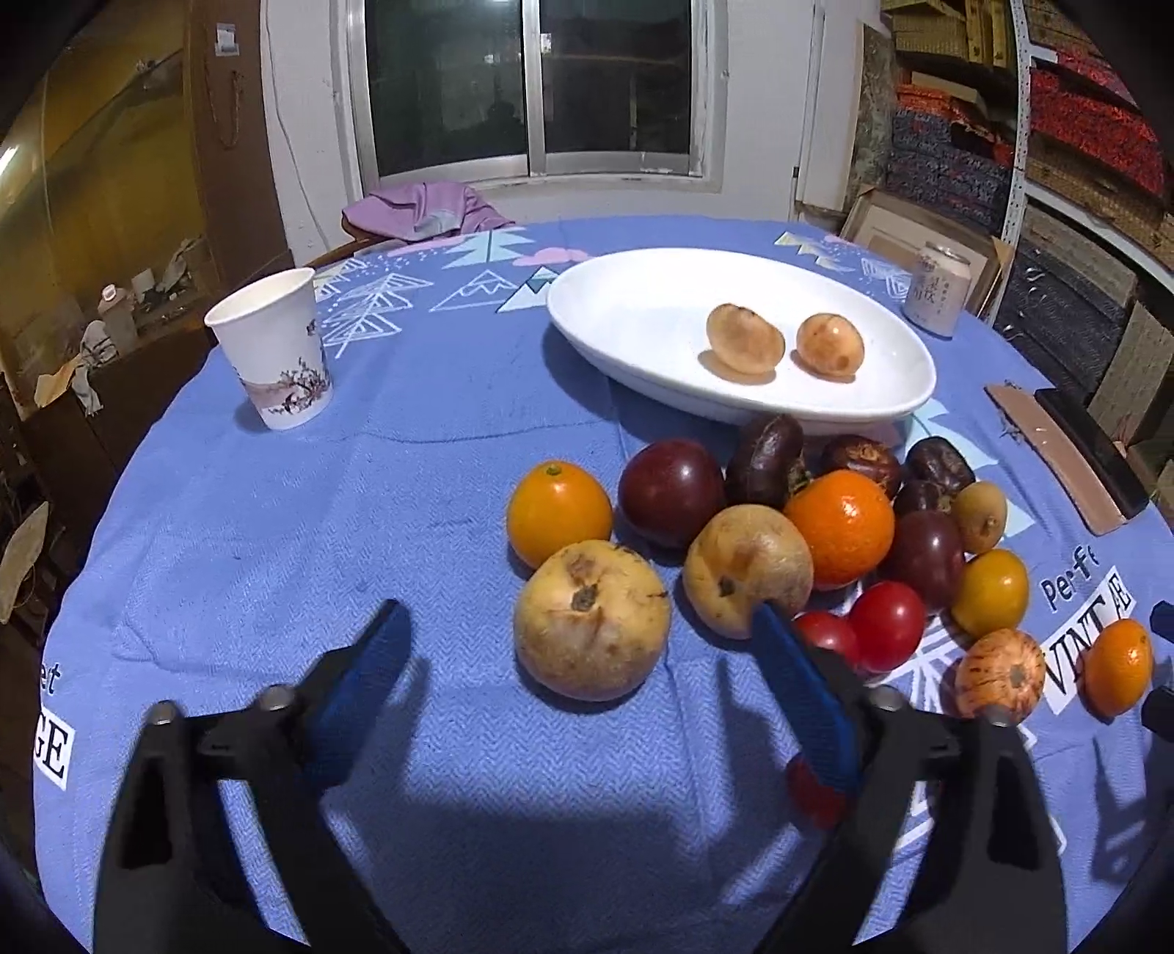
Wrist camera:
Query: To drag the orange fruit located at 560,505 away from the paper cup, should I pull it leftward in the picture? Return JSON.
Result: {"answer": "no"}
Query: If someone named the wrong side of the paper cup for the round tan fruit located at 593,610 from the camera's view, which side would a correction say: right or left? Return JSON.
Result: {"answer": "right"}
Query: Applying a synthetic depth-of-field filter focused right near the lens, which would lose more detail, the round tan fruit located at 593,610 or the paper cup? Return JSON.
Result: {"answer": "the paper cup"}
